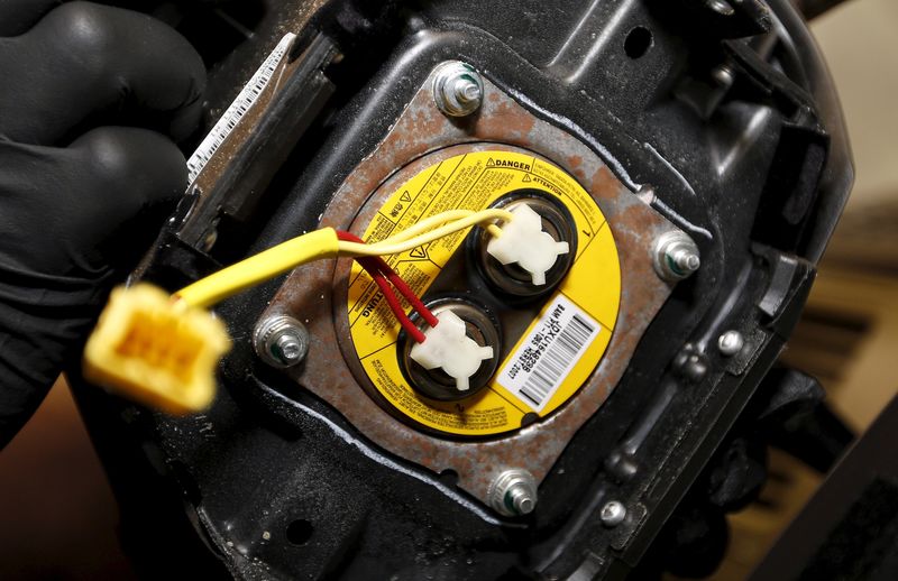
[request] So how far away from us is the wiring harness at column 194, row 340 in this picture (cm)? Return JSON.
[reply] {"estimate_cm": 26.4}
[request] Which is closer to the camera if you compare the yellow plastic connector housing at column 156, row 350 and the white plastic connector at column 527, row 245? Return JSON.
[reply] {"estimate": "yellow plastic connector housing"}
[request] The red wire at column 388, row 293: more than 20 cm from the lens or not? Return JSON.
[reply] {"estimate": true}
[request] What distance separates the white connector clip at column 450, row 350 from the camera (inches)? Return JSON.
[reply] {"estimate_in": 12.7}
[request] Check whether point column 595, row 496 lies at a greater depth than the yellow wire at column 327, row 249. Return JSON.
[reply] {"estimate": true}
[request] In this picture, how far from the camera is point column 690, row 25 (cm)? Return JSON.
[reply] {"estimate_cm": 35.5}
